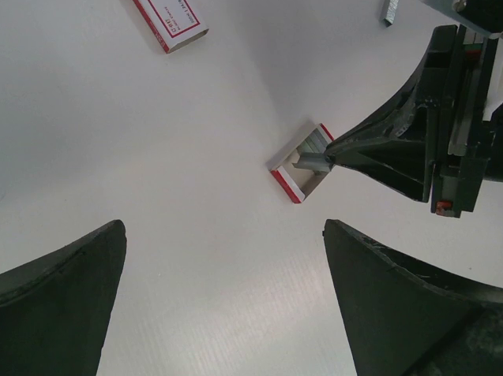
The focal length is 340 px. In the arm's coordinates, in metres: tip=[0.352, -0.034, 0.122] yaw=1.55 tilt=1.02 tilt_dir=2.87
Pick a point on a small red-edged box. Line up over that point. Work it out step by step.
Small red-edged box: at (171, 15)
Where the gripper would land: (168, 225)
Offset right in the picture ≈ -0.003 m
Offset up in the picture ≈ 0.156 m
Picture right, in the arm's axes = (cos(yaw), sin(yaw)) = (cos(1.55), sin(1.55)) = (0.021, 1.000)
Picture up, in the arm's axes = (-sin(yaw), cos(yaw)) = (-1.000, 0.021)
Move = offset right × picture right + offset up × picture up = -0.003 × (0.021, 1.000) + 0.156 × (-1.000, 0.021) = (-0.156, 0.000) m
Goal = tip + move = (0.352, -0.034) + (-0.156, 0.000) = (0.196, -0.034) m
Distance to move = √((-0.156)² + 0.000²) = 0.156 m
Lined up before the move (within 0.02 m)? 0.156 ≥ 0.02, so no
